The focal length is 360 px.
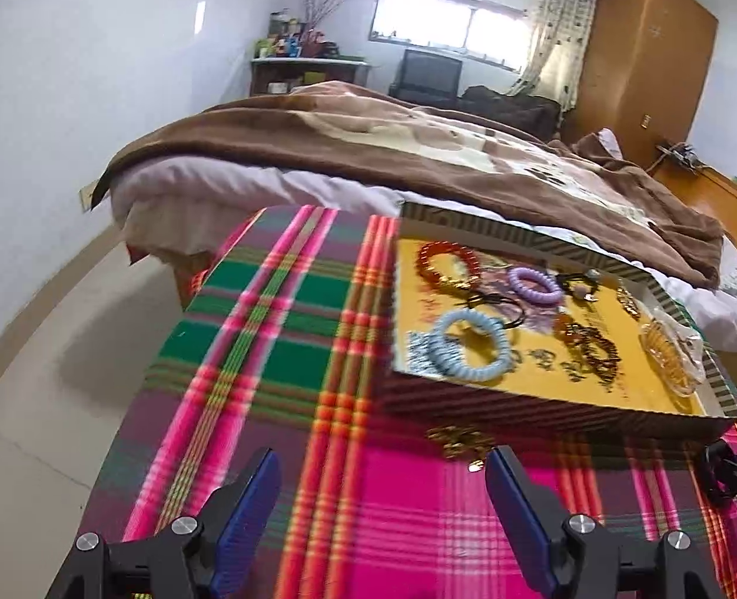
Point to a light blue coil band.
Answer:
[470, 346]

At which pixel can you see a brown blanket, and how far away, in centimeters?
(390, 138), 84.5 centimeters

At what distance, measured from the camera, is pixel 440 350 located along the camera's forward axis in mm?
222

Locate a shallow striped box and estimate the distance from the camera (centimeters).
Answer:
(555, 415), 17.8 centimeters

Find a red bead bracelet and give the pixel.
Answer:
(449,265)

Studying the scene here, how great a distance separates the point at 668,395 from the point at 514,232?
0.224 meters

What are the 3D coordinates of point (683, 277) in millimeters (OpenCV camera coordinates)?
(789, -97, 659)

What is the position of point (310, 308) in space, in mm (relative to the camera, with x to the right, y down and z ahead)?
(-41, 6, 255)

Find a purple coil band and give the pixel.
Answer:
(535, 285)

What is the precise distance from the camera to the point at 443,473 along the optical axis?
165 mm

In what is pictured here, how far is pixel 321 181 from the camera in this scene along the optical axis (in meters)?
0.569

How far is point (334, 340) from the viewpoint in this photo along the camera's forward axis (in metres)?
0.233

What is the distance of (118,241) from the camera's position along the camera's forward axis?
120.9cm

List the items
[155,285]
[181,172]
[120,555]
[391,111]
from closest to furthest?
[120,555]
[181,172]
[155,285]
[391,111]

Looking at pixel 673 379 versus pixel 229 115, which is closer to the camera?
pixel 673 379

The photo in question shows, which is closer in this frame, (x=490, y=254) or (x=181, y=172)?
(x=490, y=254)

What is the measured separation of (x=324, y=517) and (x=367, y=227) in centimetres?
28.5

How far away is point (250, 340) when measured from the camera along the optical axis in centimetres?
22.2

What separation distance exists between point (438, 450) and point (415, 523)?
0.145ft

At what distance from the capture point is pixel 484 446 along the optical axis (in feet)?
0.587

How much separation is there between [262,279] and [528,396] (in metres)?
0.207

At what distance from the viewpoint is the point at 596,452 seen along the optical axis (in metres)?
0.183
